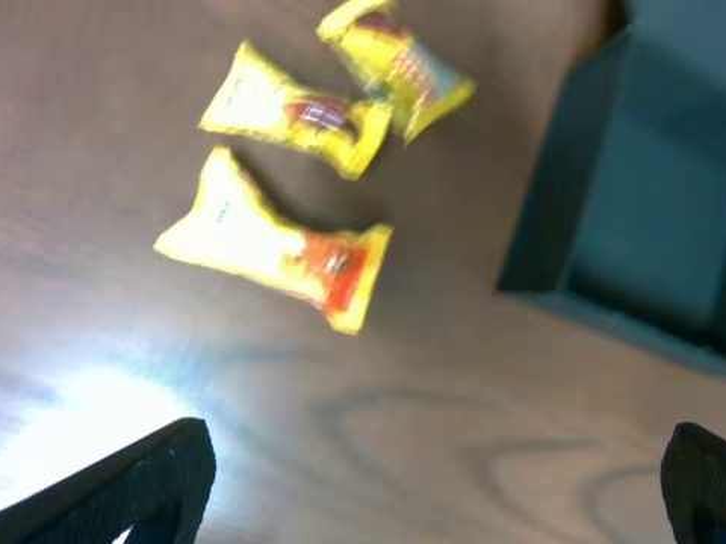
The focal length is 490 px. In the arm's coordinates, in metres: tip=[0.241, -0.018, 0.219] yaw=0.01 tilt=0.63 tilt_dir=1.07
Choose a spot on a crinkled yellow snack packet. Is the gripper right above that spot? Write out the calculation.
Crinkled yellow snack packet: at (398, 73)
Going straight down, the gripper lands at: (311, 353)
Gap right in the picture ≈ 0.043 m
Gap up in the picture ≈ 0.174 m
Picture right, in the arm's axes = (cos(yaw), sin(yaw)) = (cos(0.01), sin(0.01)) = (1.000, 0.010)
Picture up, in the arm's axes = (-sin(yaw), cos(yaw)) = (-0.010, 1.000)
Move = gap right × picture right + gap up × picture up = 0.043 × (1.000, 0.010) + 0.174 × (-0.010, 1.000) = (0.041, 0.174) m
Target = tip + move = (0.241, -0.018) + (0.041, 0.174) = (0.282, 0.156) m
Distance to move = √(0.041² + 0.174²) = 0.179 m
Lined up (within 0.02 m)? 0.179 ≥ 0.02, so no
